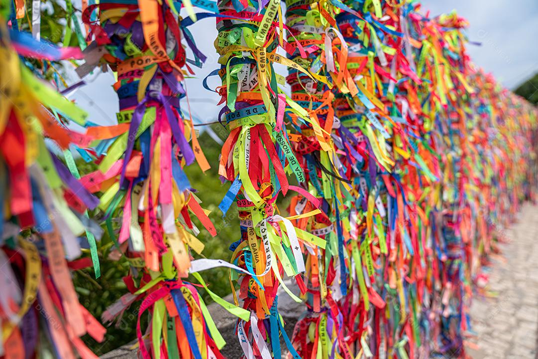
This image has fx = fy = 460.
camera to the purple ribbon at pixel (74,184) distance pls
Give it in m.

0.43 m

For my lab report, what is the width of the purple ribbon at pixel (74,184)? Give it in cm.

1 cm

